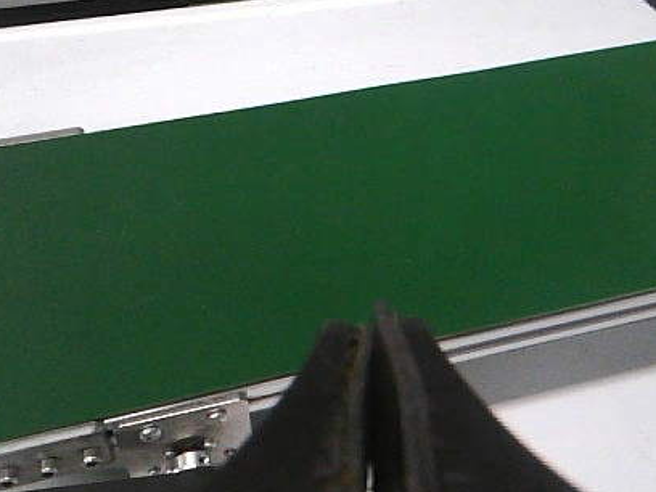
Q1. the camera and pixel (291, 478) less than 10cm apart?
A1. Yes.

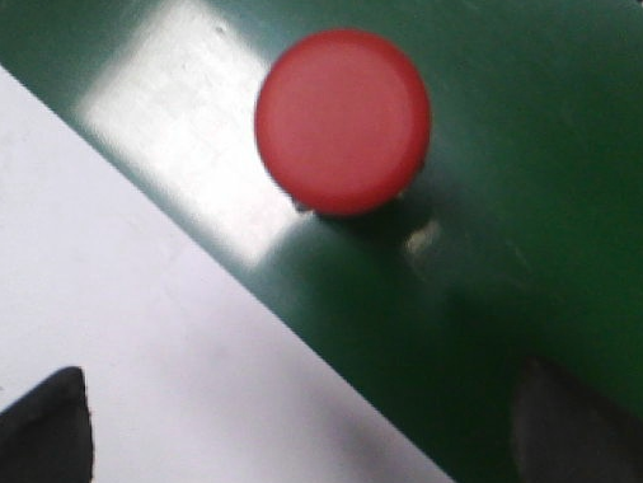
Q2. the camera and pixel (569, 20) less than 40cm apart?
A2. Yes.

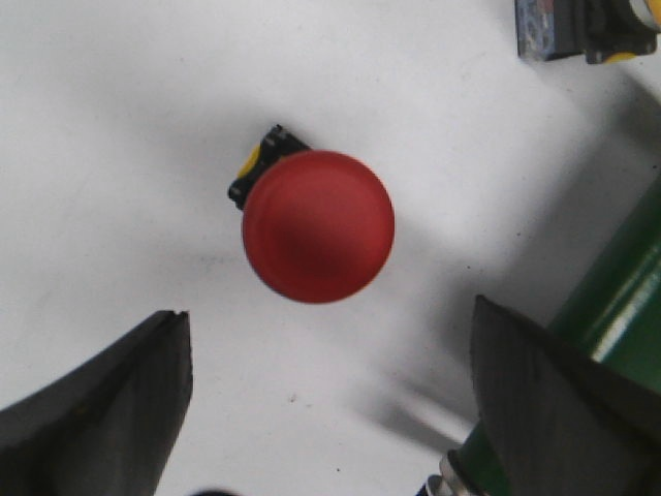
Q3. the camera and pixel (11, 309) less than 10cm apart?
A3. No.

